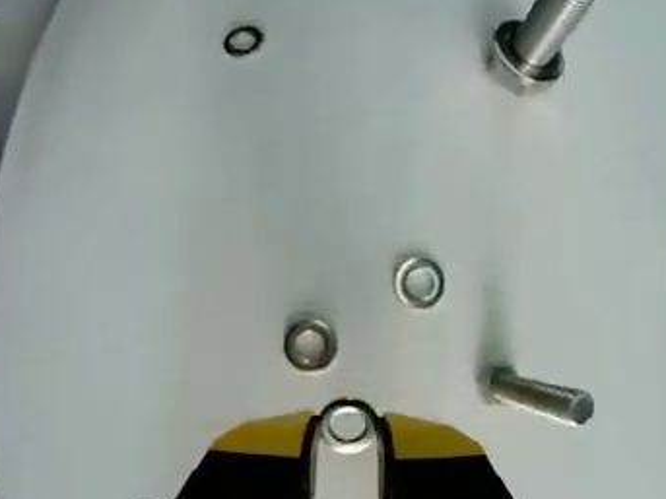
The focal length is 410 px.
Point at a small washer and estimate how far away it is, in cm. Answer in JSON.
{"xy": [420, 278], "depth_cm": 15.1}
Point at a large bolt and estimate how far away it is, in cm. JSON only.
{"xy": [529, 45], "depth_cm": 14.5}
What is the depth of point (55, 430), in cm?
13.8
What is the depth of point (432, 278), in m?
0.15
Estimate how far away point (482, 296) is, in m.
0.15
